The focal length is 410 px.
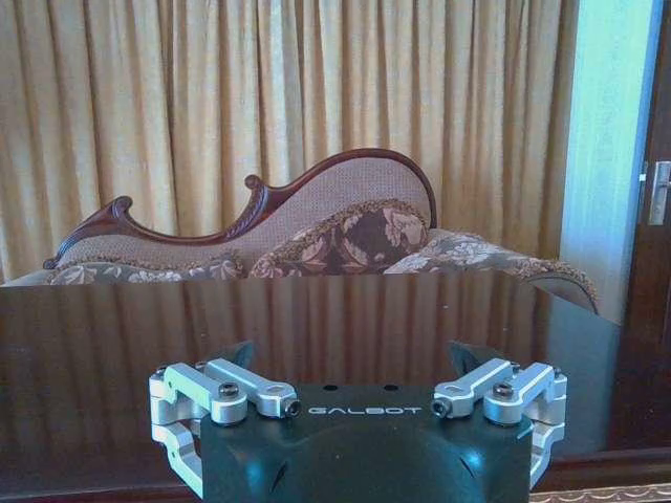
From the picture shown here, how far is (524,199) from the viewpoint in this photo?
2489mm

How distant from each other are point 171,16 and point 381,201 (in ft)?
5.011

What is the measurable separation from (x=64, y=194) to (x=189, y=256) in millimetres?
1045

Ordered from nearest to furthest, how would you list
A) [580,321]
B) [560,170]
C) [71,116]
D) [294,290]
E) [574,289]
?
[580,321]
[294,290]
[574,289]
[71,116]
[560,170]

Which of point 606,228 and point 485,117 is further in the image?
point 485,117

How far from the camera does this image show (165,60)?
6.925ft

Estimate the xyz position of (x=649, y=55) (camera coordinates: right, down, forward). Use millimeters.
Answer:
(1187, -745, 1520)

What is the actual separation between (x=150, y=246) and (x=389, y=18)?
5.684 feet

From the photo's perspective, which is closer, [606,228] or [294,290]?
[294,290]

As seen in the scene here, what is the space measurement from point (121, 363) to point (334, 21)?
2255 millimetres

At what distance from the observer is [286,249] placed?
1584 mm

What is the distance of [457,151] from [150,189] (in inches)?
68.99

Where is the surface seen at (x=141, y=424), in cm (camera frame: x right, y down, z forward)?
(-13.1, 11.8, 28.1)

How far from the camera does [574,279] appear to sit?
1.033 meters

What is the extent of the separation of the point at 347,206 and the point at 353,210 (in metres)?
0.032

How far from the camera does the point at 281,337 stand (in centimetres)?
42.2

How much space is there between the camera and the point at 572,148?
196.6cm

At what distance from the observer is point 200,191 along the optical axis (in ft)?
7.475

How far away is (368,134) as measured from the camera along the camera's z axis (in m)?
2.329

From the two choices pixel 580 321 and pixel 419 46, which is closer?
pixel 580 321

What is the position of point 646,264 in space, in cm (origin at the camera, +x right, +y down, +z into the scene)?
(122.8, 4.0, 158.3)

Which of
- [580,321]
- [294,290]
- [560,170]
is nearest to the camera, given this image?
[580,321]

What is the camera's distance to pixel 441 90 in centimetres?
228.4
